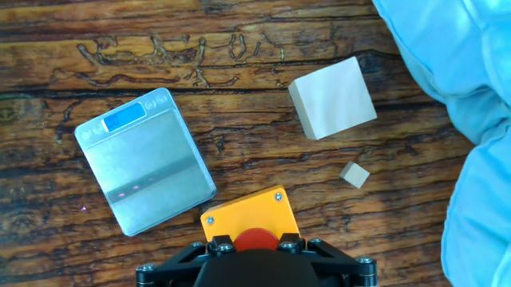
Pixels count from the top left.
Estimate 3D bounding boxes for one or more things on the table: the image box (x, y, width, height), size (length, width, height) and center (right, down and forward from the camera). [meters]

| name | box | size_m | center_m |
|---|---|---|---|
| small wooden cube | [339, 162, 31, 26] | [0.023, 0.020, 0.021] | [0.103, 0.032, 0.381] |

